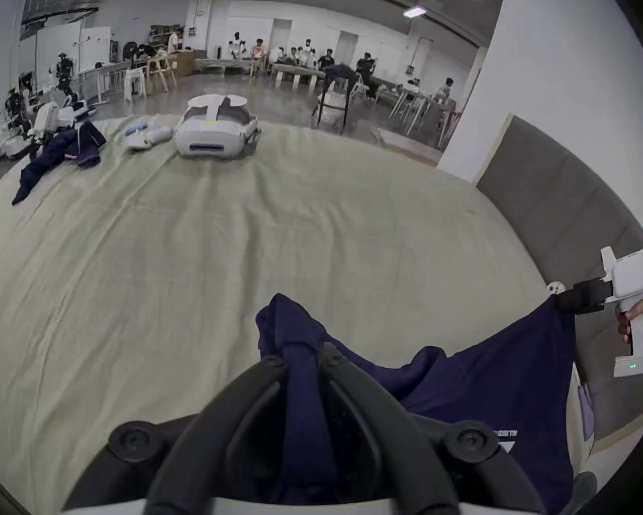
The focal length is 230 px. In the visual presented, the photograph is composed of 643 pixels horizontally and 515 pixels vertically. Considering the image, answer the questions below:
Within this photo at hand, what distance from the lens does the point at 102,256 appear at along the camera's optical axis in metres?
0.215

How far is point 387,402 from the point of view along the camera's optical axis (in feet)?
0.218

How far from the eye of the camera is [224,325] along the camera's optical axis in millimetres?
221

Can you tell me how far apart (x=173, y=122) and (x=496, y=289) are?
99.4 centimetres

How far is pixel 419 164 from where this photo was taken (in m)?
0.764

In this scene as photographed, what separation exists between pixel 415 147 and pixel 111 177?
335.5 cm

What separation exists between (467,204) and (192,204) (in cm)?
77.0

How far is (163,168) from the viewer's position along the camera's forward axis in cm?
36.9

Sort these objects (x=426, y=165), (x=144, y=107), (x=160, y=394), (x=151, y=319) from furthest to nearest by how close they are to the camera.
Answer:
1. (x=144, y=107)
2. (x=426, y=165)
3. (x=151, y=319)
4. (x=160, y=394)

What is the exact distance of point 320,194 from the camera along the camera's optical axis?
427mm

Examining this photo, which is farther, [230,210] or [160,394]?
[230,210]

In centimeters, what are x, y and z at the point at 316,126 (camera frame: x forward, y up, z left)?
(243.1, 154.1, 3.9)

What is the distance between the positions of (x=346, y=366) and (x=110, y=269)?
30.6 centimetres

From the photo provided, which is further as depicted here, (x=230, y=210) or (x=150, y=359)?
(x=230, y=210)

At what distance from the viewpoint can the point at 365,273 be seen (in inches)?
12.77

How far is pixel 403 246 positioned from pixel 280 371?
0.351m

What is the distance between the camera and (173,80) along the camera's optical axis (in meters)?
2.944

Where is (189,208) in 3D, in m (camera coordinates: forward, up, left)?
(0.317, 0.078, 0.207)

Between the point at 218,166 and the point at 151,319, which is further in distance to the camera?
the point at 218,166

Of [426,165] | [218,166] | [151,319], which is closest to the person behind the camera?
[151,319]

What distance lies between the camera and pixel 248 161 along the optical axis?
0.453 metres

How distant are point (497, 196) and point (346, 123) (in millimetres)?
2686

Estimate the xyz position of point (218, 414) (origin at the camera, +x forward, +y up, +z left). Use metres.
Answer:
(0.057, -0.051, 0.032)
